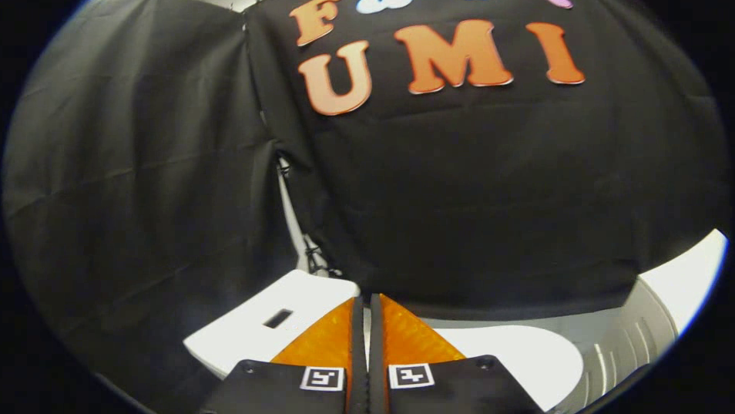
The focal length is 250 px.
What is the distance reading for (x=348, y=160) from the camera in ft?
3.785

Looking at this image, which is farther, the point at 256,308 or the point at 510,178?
the point at 510,178

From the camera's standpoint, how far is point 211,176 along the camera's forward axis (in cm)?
90.2

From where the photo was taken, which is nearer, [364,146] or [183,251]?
[183,251]

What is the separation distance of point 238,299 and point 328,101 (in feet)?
3.813

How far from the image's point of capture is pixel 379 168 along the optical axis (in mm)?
1104

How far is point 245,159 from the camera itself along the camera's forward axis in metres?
1.065

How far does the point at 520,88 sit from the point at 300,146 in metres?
1.076

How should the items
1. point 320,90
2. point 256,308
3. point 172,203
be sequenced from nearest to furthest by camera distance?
1. point 256,308
2. point 172,203
3. point 320,90

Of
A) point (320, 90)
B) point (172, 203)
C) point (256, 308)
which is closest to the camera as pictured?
point (256, 308)

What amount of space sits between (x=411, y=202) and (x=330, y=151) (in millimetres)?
481

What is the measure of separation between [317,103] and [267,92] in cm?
29.5

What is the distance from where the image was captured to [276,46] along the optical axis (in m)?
0.997

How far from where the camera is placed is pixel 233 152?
100.1cm

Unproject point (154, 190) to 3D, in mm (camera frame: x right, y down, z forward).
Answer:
(-787, -49, 657)

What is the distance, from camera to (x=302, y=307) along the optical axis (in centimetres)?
52.9

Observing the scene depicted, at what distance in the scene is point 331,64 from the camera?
3.113ft

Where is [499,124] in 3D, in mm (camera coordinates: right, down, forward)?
(526, -365, 831)

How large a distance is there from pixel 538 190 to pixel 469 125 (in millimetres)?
432

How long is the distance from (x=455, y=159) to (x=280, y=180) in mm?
887

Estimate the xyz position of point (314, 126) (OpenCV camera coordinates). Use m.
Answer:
(-0.263, -0.452, 1.152)

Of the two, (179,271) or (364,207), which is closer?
(179,271)

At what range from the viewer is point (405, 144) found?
1.013 metres
